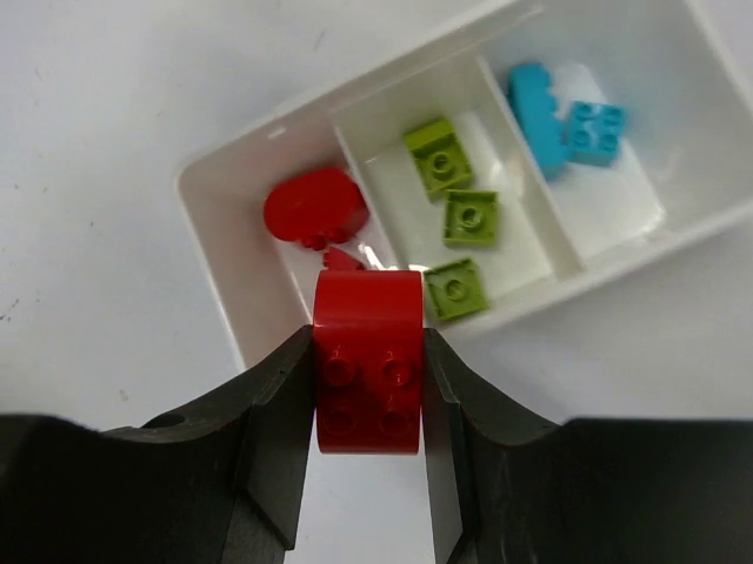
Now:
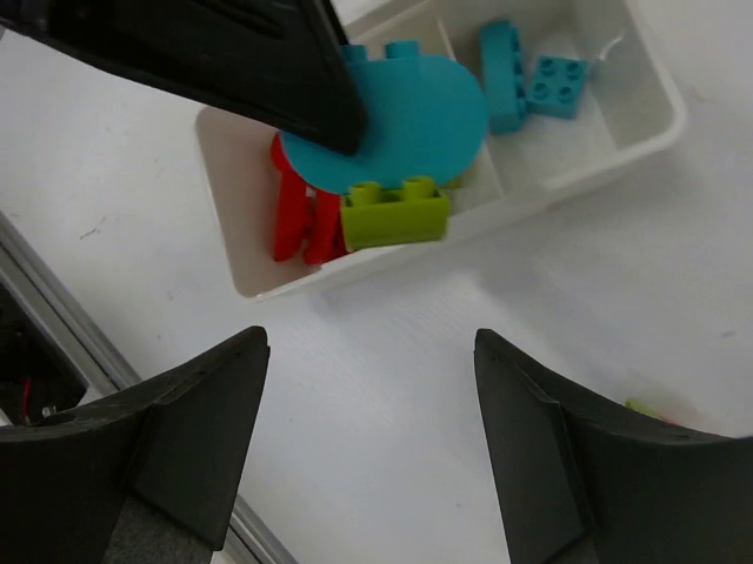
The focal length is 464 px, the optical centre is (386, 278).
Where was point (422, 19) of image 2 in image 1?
[462, 59]
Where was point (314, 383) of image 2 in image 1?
[334, 487]
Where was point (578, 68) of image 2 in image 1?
[619, 115]
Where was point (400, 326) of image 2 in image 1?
hidden
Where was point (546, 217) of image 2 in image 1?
hidden
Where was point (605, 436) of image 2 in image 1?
on the gripper
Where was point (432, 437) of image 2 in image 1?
hidden
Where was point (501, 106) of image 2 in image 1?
[546, 155]
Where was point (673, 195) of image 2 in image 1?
[717, 241]
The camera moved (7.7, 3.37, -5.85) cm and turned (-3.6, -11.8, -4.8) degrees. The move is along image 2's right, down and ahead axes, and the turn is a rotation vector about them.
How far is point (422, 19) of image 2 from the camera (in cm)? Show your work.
In image 1: (462, 59)
Lens distortion: small
With the camera's turn undone = (462, 59) rotated by (3.6, 11.8, 4.8) degrees = (591, 19)
Disparity in x = 591 − 422 = 169 px
Pixels from centre = 591 − 386 = 205 px
Depth = (focal length × move right − pixels from centre × move ahead) ÷ disparity = (464 × 7.7 − 205 × (-5.85)) ÷ 169 = (3572.8 − (-1199.25)) ÷ 169 = 4772.05 ÷ 169 = 28.2 cm
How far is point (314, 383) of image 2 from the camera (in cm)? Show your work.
In image 1: (334, 487)
Lens distortion: small
With the camera's turn undone = (334, 487) rotated by (3.6, 11.8, 4.8) degrees = (414, 451)
Disparity in x = 414 − 314 = 100 px
Pixels from centre = 414 − 386 = 28 px
Depth = (focal length × move right − pixels from centre × move ahead) ÷ disparity = (464 × 7.7 − 28 × (-5.85)) ÷ 100 = (3572.8 − (-163.8)) ÷ 100 = 3736.6 ÷ 100 = 37.4 cm
